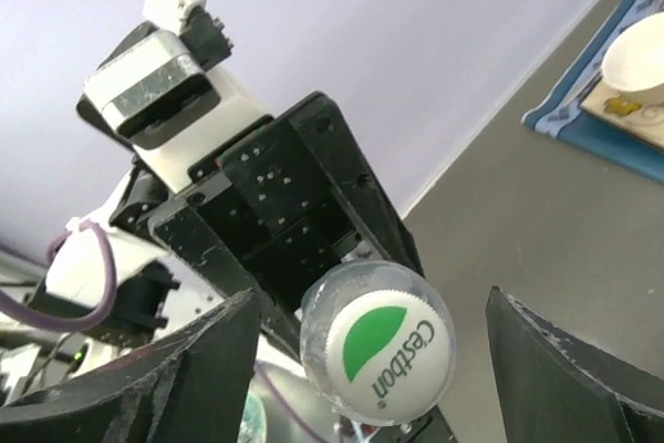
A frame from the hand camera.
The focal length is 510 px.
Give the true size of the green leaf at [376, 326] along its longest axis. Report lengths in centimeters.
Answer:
I'd say 1.9 cm.
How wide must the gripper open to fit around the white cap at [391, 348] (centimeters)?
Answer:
I'd say 3.2 cm.
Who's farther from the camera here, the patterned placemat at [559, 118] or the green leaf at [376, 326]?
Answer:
The patterned placemat is more distant.
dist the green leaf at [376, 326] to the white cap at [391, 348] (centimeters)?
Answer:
~0.7 cm
